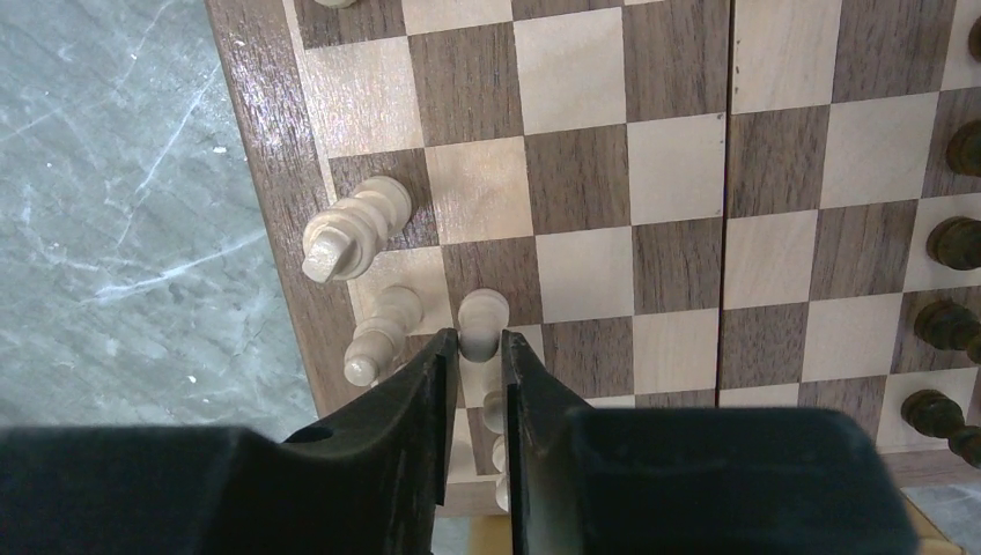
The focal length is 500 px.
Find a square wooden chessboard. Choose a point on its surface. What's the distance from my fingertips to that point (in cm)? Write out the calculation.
Where the fingertips would meet: at (480, 338), depth: about 14.9 cm
Square wooden chessboard: at (665, 156), depth: about 14.7 cm
Forward = object depth - fingertip depth = 14.7 - 14.9 = -0.2 cm
Right of the fingertips: about 5.5 cm
Down from the fingertips: about -5.4 cm
Distance = sqrt(forward^2 + right^2 + down^2) = sqrt((-0.2)^2 + 5.5^2 + (-5.4)^2) = 7.7 cm
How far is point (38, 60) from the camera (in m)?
0.167
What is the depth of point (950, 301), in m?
0.160
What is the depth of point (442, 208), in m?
0.155
